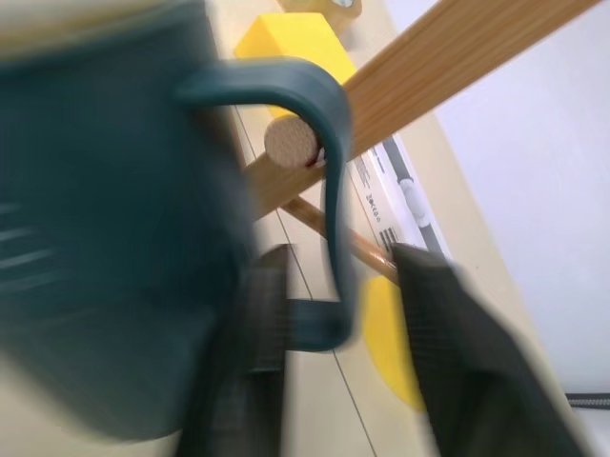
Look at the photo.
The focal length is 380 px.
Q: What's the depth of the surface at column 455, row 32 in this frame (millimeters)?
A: 105
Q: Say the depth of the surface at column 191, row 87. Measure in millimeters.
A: 69
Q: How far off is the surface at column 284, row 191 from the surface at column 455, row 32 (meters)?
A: 0.081
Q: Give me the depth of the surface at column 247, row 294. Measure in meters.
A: 0.074
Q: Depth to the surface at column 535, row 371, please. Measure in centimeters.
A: 6.3
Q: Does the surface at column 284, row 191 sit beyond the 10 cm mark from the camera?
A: Yes.
